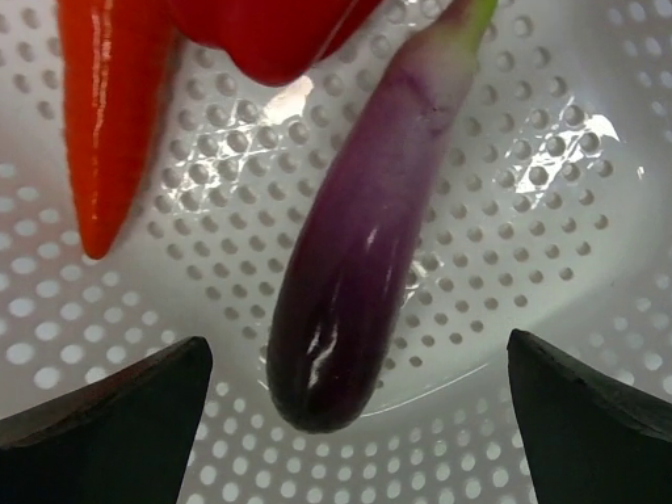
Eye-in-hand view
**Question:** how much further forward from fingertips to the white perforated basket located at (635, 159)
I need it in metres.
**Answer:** about 0.073 m

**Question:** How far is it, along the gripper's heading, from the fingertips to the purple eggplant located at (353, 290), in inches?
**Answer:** about 1.0 in

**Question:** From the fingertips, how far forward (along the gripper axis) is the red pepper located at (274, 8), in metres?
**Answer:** about 0.052 m

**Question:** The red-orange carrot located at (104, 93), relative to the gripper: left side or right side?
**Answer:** left

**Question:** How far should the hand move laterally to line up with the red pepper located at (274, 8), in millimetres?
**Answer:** left: 19 mm

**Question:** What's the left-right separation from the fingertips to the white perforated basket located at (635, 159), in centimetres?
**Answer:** right: 10.0 cm

